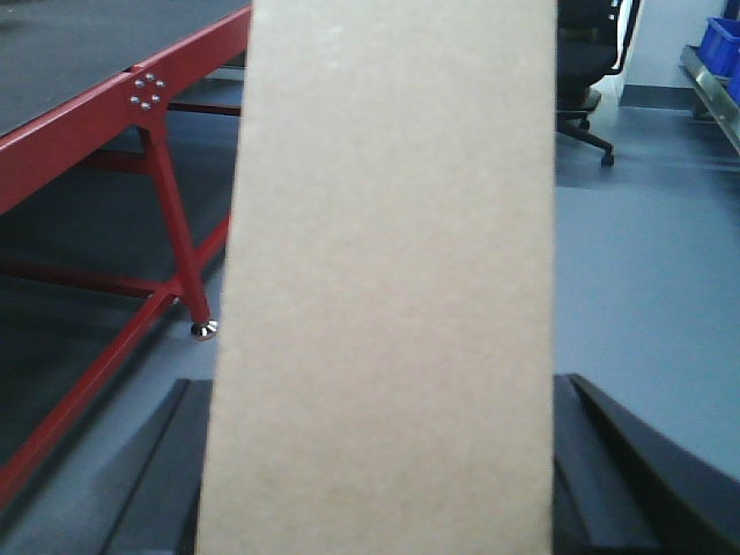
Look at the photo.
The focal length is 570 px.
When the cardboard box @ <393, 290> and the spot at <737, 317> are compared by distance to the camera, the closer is the cardboard box @ <393, 290>.
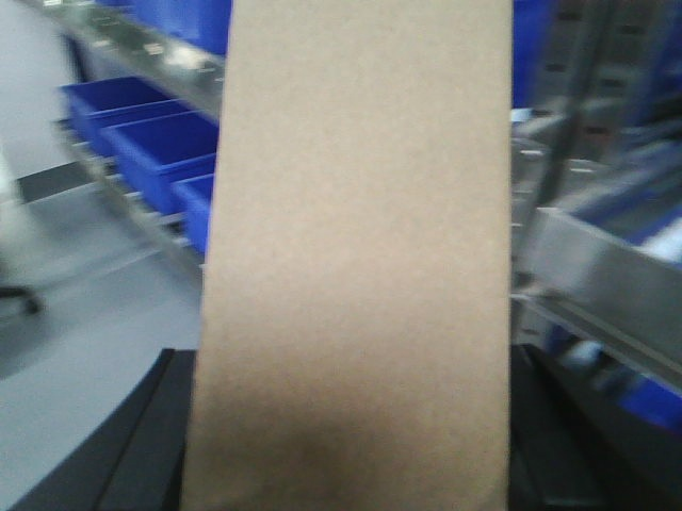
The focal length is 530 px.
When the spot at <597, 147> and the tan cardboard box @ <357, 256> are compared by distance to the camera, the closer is the tan cardboard box @ <357, 256>.
